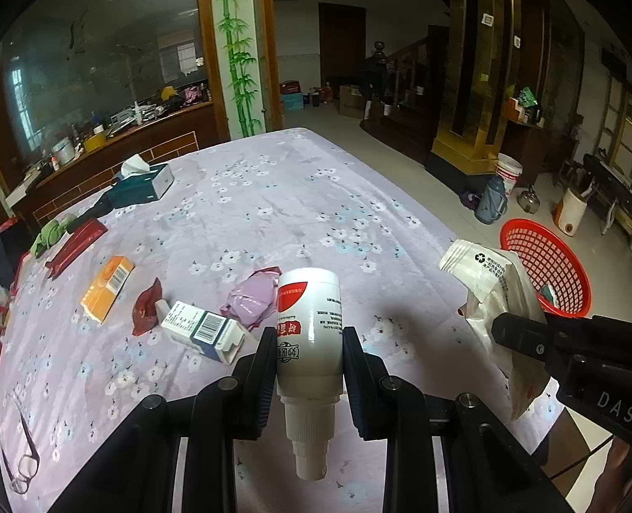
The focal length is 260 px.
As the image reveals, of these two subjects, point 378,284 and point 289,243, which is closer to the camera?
point 378,284

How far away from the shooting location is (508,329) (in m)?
0.109

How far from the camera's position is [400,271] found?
1.021ft

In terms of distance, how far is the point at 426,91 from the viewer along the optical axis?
2566 millimetres

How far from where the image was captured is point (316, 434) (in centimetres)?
9.1

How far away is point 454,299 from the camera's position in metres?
0.274

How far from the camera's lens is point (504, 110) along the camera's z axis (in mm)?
1395

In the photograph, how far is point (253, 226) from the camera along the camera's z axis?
0.386 m

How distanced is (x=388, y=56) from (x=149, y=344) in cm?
347.3

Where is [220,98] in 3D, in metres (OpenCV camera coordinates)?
(-0.406, -0.685, 0.900)

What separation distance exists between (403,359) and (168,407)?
22.1cm

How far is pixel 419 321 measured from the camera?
0.258 metres

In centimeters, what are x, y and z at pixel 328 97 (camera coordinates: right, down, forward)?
(24.5, -286.2, 398.2)

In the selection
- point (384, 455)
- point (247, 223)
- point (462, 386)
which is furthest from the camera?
point (247, 223)

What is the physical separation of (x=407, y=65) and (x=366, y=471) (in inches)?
145.28

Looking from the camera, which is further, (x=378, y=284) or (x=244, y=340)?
(x=378, y=284)

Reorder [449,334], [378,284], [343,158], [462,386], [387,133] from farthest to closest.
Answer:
[387,133]
[343,158]
[378,284]
[449,334]
[462,386]

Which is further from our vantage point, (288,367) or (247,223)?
(247,223)

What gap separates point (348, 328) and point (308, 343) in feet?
0.083

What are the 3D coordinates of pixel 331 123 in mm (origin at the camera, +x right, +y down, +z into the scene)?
(213, -1836, 3190)

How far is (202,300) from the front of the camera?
289 millimetres

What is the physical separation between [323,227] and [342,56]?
4.910 metres

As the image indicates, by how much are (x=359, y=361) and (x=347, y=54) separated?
17.004 ft
